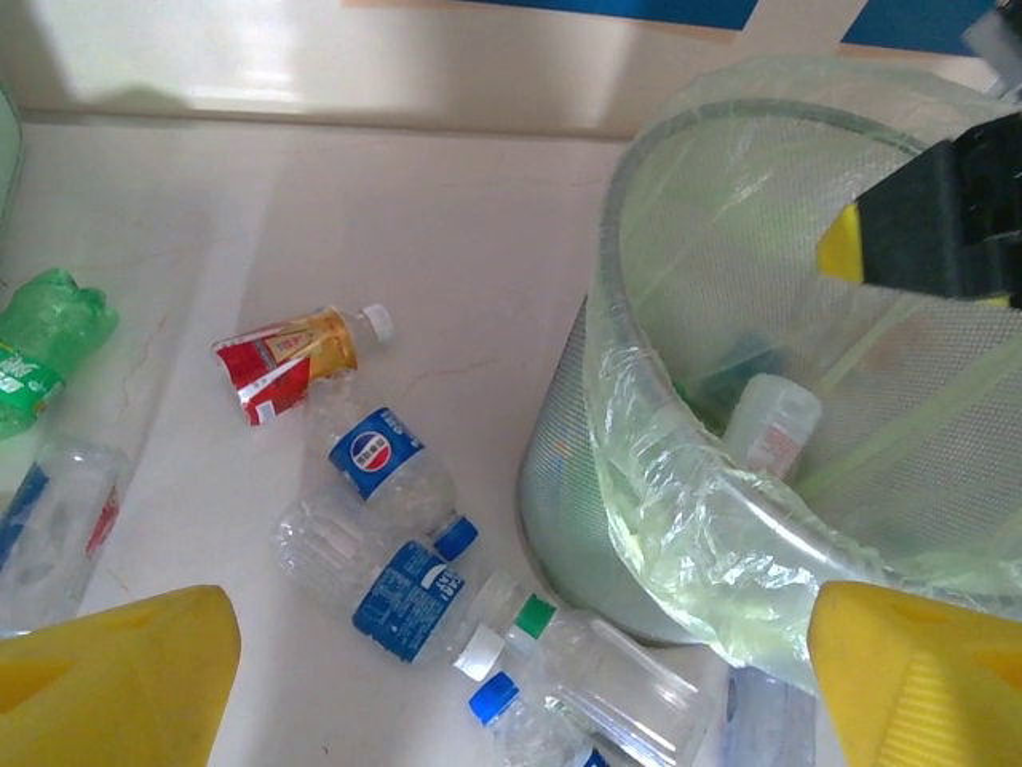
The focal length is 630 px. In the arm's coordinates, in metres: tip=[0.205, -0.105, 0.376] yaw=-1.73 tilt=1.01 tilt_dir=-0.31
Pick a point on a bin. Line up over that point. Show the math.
Bin: pixel (671, 464)
Where the gripper would land: (394, 730)
Error right in the image ≈ 0.074 m
Error up in the image ≈ 0.070 m
Image right, in the arm's axes = (cos(yaw), sin(yaw)) = (cos(-1.73), sin(-1.73)) = (-0.159, -0.987)
Image up, in the arm's axes = (-sin(yaw), cos(yaw)) = (0.987, -0.159)
Move = error right × image right + error up × image up = 0.074 × (-0.159, -0.987) + 0.070 × (0.987, -0.159) = (0.057, -0.084) m
New position = tip + move = (0.205, -0.105) + (0.057, -0.084) = (0.262, -0.189) m
Length of the move = √(0.057² + (-0.084)²) = 0.102 m
Already lined up (within 0.02 m)? 0.102 ≥ 0.02, so no
